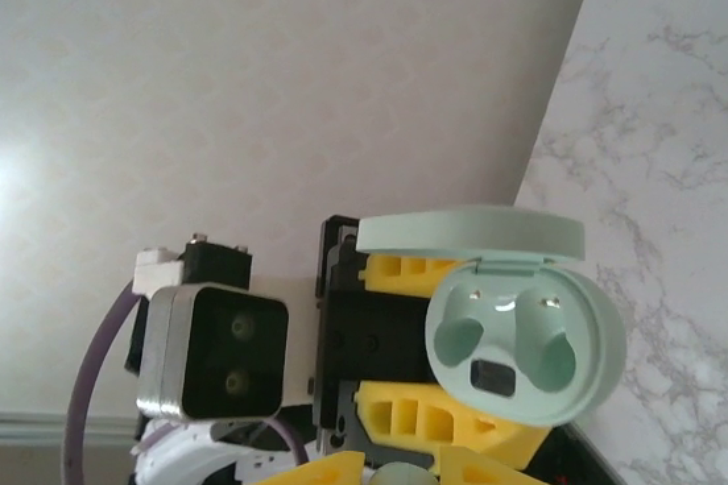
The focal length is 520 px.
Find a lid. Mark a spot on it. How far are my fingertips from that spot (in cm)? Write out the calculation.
Where the fingertips would meet: at (397, 473), depth ≈ 9.3 cm
Lid: at (488, 232), depth ≈ 10.0 cm
Forward = object depth − fingertip depth = 10.0 − 9.3 = 0.7 cm
Right of the fingertips ≈ 1.7 cm
Down from the fingertips ≈ -4.4 cm
Distance = √(forward² + right² + down²) = √(0.7² + 1.7² + (-4.4)²) = 4.8 cm
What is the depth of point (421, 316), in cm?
21.2
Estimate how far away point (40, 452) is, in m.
0.729
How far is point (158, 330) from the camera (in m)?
0.156
